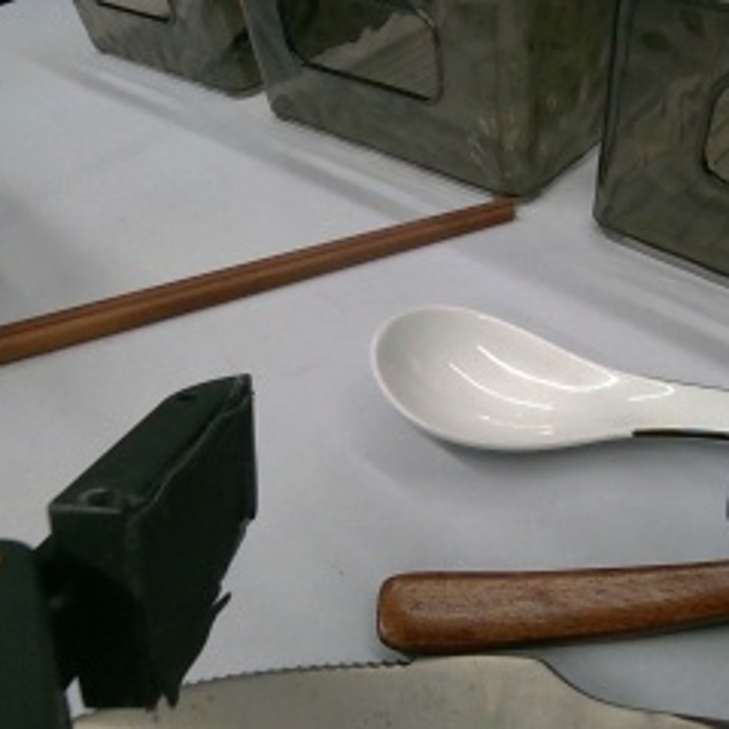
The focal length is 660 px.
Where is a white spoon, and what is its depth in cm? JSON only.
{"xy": [496, 390], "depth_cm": 17.2}
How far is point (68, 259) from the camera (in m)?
0.25
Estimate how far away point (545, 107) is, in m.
0.22
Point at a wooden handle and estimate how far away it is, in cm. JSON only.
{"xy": [448, 612], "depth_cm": 13.5}
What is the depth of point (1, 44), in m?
0.43
